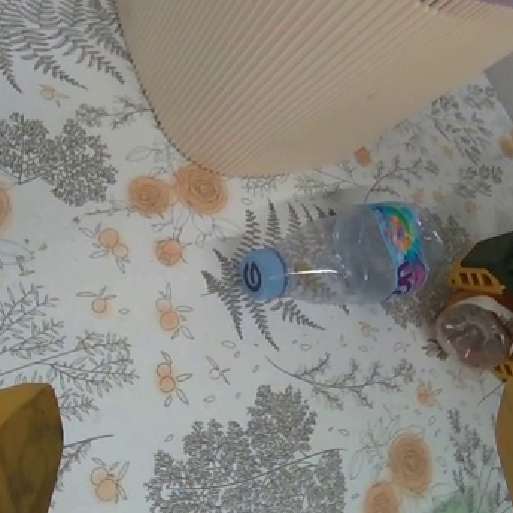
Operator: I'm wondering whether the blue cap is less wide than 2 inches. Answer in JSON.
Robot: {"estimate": true}
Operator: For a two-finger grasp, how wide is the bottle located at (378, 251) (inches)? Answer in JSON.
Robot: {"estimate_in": 2.4}
